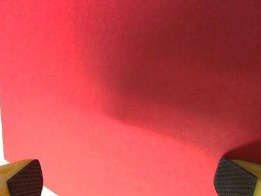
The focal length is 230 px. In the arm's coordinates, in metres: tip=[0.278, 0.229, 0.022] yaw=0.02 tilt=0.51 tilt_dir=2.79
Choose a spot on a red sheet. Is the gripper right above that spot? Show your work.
Red sheet: at (133, 60)
Going straight down, the gripper lands at: (147, 151)
Error right in the image: about -0.006 m
Error up in the image: about 0.042 m
Image right, in the arm's axes = (cos(yaw), sin(yaw)) = (cos(0.02), sin(0.02)) = (1.000, 0.020)
Image up, in the arm's axes = (-sin(yaw), cos(yaw)) = (-0.020, 1.000)
Move = error right * image right + error up * image up = -0.006 * (1.000, 0.020) + 0.042 * (-0.020, 1.000) = (-0.007, 0.042) m
Goal = tip + move = (0.278, 0.229) + (-0.007, 0.042) = (0.271, 0.271) m
Length of the move = sqrt((-0.007)^2 + 0.042^2) = 0.043 m
Lined up (within 0.02 m)? 0.043 >= 0.02, so no
